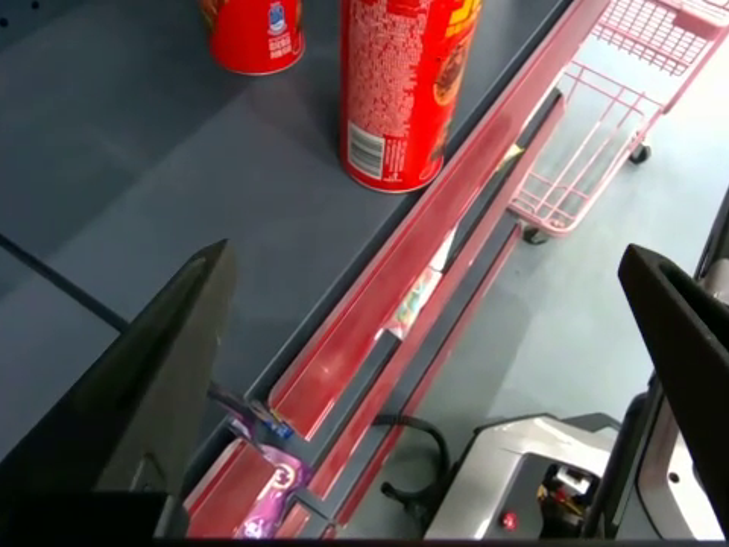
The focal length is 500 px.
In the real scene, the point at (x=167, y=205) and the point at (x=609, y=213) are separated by 150.3 centimeters, point to point.
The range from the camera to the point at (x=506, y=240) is 132.8 centimeters.
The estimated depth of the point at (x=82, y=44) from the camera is 36.1 centimeters.
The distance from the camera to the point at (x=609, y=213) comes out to 151.1 centimeters.
